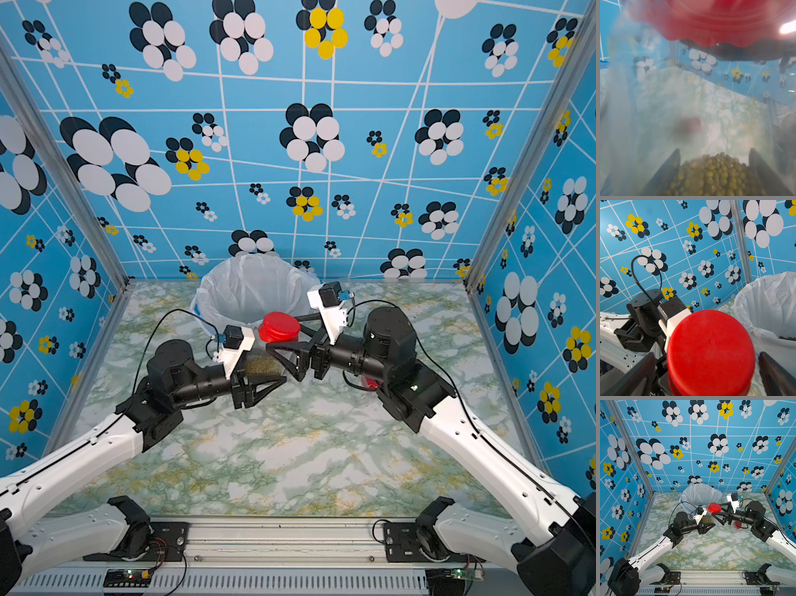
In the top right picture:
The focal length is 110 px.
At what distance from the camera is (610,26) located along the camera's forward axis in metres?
0.477

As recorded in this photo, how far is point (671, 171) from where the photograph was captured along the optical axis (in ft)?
0.281

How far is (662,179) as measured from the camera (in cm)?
7.1

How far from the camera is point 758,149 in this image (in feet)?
0.592

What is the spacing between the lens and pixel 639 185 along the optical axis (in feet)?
0.454

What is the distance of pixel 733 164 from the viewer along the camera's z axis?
2.20 inches

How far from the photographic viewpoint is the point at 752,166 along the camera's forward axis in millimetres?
80
